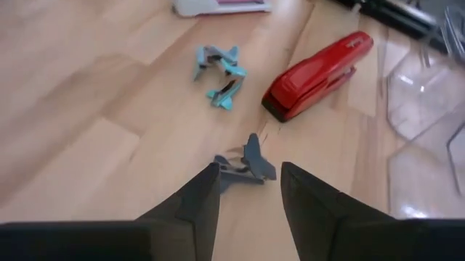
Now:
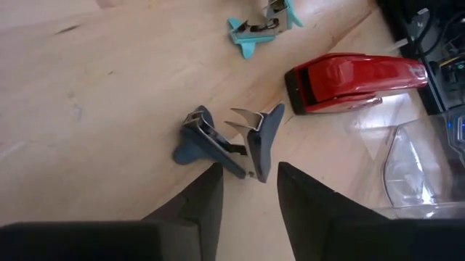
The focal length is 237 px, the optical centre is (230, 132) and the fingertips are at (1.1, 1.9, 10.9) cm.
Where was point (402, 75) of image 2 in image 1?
[345, 53]
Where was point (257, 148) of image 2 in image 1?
[250, 166]
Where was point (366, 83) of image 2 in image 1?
[317, 77]
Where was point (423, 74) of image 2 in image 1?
[365, 39]
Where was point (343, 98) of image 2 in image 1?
[305, 96]
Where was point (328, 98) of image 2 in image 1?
[295, 102]
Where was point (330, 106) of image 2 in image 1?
[300, 106]
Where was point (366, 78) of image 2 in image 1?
[315, 74]
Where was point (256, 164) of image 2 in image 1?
[256, 172]
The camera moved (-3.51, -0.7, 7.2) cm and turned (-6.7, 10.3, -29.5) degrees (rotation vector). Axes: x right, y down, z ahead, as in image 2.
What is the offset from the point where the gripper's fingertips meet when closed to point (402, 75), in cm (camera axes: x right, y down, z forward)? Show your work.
Match in image 1: (345, 53)
Lens distortion: small
With the camera's turn undone = (345, 53) rotated by (6.7, -10.3, 29.5) degrees = (329, 84)
Parallax in x = 329 - 402 = -73 px
Pixels from centre = 329 - 230 = 99 px
Depth = (focal length × move right - pixels from centre × move ahead) / parallax = (237 × (-3.51) - 99 × 7.2) / (-73) = (-831.87 - 712.8) / (-73) = -1544.67 / (-73) = 21.2 cm
Right of the camera ≈ 15.7 cm
Down from the camera ≈ -5.2 cm
From the fingertips = (right, down, depth) - fingertips = (15.7, -5.2, 21.2) - (1.1, 1.9, 10.9) = (14.6, -7.1, 10.3) cm
Would the fingertips close on that exact spot? no
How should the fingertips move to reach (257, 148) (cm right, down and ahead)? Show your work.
Match in image 1: (250, 166)
Lens distortion: small
With the camera's turn undone = (250, 166) rotated by (6.7, -10.3, 29.5) degrees = (197, 134)
Parallax in x = 197 - 257 = -60 px
Pixels from centre = 197 - 230 = -33 px
Depth = (focal length × move right - pixels from centre × move ahead) / parallax = (237 × (-3.51) - (-33) × 7.2) / (-60) = (-831.87 - (-237.6)) / (-60) = -594.27 / (-60) = 9.9 cm
Right of the camera = (x - centre x) × depth / focal length = (257 - 230) × 9.9 / 237 = 1.1 cm
Down from the camera = (y - centre y) × depth / focal length = (148 - 132) × 9.9 / 237 = 0.7 cm
From the fingertips = (right, down, depth) - fingertips = (1.1, 0.7, 9.9) - (1.1, 1.9, 10.9) = (0.0, -1.2, -1.0) cm
Would the fingertips close on that exact spot? maybe
